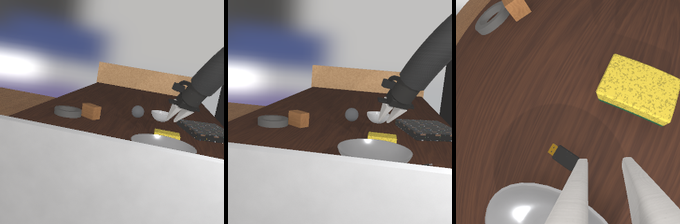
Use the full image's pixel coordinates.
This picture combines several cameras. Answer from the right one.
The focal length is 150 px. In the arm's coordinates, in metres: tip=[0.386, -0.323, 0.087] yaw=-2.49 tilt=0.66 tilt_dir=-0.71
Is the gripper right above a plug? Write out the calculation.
Plug: pixel (564, 156)
Going straight down, the gripper lands at: (609, 156)
Offset right in the image ≈ -0.056 m
Offset up in the image ≈ 0.001 m
Image right, in the arm's axes = (cos(yaw), sin(yaw)) = (cos(-2.49), sin(-2.49)) = (-0.795, -0.606)
Image up, in the arm's axes = (-sin(yaw), cos(yaw)) = (0.606, -0.795)
Move = offset right · image right + offset up · image up = -0.056 · (-0.795, -0.606) + 0.001 · (0.606, -0.795) = (0.045, 0.033) m
New position = tip + move = (0.386, -0.323) + (0.045, 0.033) = (0.431, -0.290) m
Length of the move = √(0.045² + 0.033²) = 0.056 m
Lined up (within 0.02 m)? 0.056 ≥ 0.02, so no
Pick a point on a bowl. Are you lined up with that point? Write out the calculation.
Bowl: pixel (526, 219)
Going straight down, the gripper lands at: (609, 156)
Offset right in the image ≈ -0.120 m
Offset up in the image ≈ -0.098 m
Image right, in the arm's axes = (cos(yaw), sin(yaw)) = (cos(-2.49), sin(-2.49)) = (-0.795, -0.606)
Image up, in the arm's axes = (-sin(yaw), cos(yaw)) = (0.606, -0.795)
Move = offset right · image right + offset up · image up = -0.120 · (-0.795, -0.606) + (-0.098) · (0.606, -0.795) = (0.036, 0.151) m
New position = tip + move = (0.386, -0.323) + (0.036, 0.151) = (0.422, -0.172) m
Length of the move = √(0.036² + 0.151²) = 0.155 m
Lined up (within 0.02 m)? 0.155 ≥ 0.02, so no
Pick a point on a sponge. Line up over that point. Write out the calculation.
Sponge: pixel (639, 89)
Going straight down, the gripper lands at: (609, 156)
Offset right in the image ≈ 0.039 m
Offset up in the image ≈ 0.074 m
Image right, in the arm's axes = (cos(yaw), sin(yaw)) = (cos(-2.49), sin(-2.49)) = (-0.795, -0.606)
Image up, in the arm's axes = (-sin(yaw), cos(yaw)) = (0.606, -0.795)
Move = offset right · image right + offset up · image up = 0.039 · (-0.795, -0.606) + 0.074 · (0.606, -0.795) = (0.014, -0.082) m
New position = tip + move = (0.386, -0.323) + (0.014, -0.082) = (0.400, -0.405) m
Length of the move = √(0.014² + (-0.082)²) = 0.083 m
Lined up already (within 0.02 m)? 0.083 ≥ 0.02, so no
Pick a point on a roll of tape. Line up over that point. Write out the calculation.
Roll of tape: pixel (493, 22)
Going straight down, the gripper lands at: (609, 156)
Offset right in the image ≈ -0.248 m
Offset up in the image ≈ 0.300 m
Image right, in the arm's axes = (cos(yaw), sin(yaw)) = (cos(-2.49), sin(-2.49)) = (-0.795, -0.606)
Image up, in the arm's axes = (-sin(yaw), cos(yaw)) = (0.606, -0.795)
Move = offset right · image right + offset up · image up = -0.248 · (-0.795, -0.606) + 0.300 · (0.606, -0.795) = (0.379, -0.088) m
New position = tip + move = (0.386, -0.323) + (0.379, -0.088) = (0.765, -0.411) m
Length of the move = √(0.379² + (-0.088)²) = 0.389 m
Lined up already (within 0.02 m)? 0.389 ≥ 0.02, so no
